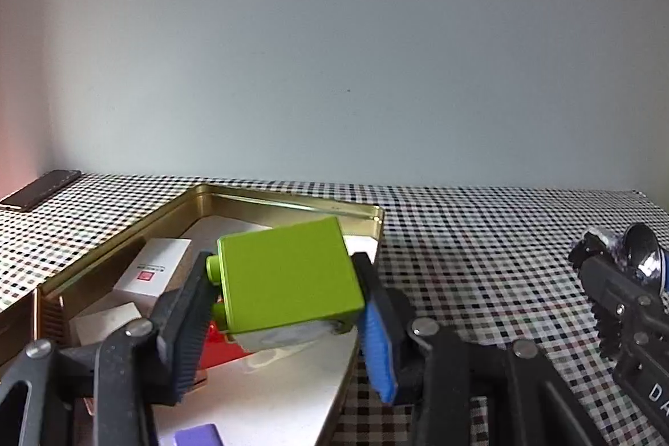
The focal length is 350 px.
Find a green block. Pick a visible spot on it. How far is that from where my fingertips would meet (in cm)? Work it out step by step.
Where the fingertips would meet: at (284, 266), depth ≈ 13.1 cm
Green block: at (290, 283), depth ≈ 10.8 cm
Forward = object depth - fingertip depth = 10.8 - 13.1 = -2.3 cm
Right of the fingertips ≈ 0.2 cm
Down from the fingertips ≈ -0.1 cm
Straight-line distance = √(forward² + right² + down²) = √((-2.3)² + 0.2² + (-0.1)²) = 2.3 cm
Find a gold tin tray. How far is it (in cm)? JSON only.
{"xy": [78, 286], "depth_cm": 20.6}
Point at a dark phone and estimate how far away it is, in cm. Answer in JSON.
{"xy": [56, 180], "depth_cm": 47.8}
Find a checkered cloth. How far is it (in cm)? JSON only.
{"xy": [480, 262], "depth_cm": 30.9}
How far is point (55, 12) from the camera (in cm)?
46.4
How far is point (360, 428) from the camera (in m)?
0.158
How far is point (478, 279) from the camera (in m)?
0.284
